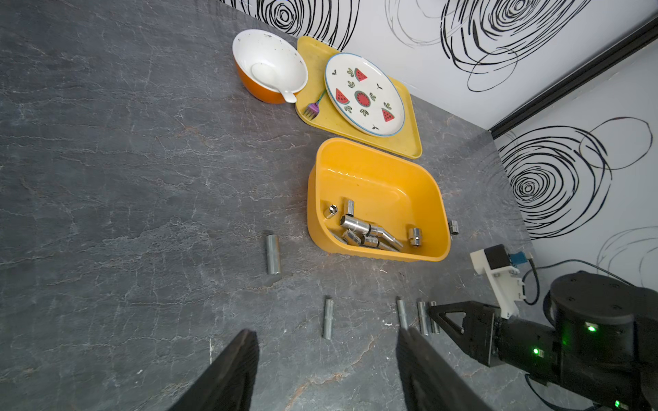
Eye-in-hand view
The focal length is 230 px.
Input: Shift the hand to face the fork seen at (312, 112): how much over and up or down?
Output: 1.1 inches left, 1.8 inches up.
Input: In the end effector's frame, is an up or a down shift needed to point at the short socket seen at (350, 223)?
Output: Down.
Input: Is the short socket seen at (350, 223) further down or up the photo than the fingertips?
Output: Up.
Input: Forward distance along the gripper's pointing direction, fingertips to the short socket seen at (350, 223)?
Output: 9.7 inches.
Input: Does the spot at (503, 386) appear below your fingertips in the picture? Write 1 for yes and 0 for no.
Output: 1.
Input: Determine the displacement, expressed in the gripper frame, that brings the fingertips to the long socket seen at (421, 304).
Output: 6.2 inches right, 8.6 inches down, 8.3 inches forward.
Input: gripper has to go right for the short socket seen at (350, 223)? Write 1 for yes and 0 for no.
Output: 1
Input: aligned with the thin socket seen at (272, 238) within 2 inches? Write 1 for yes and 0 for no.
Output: 0
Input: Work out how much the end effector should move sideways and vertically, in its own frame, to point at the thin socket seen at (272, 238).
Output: 2.8 inches left, 3.2 inches down.
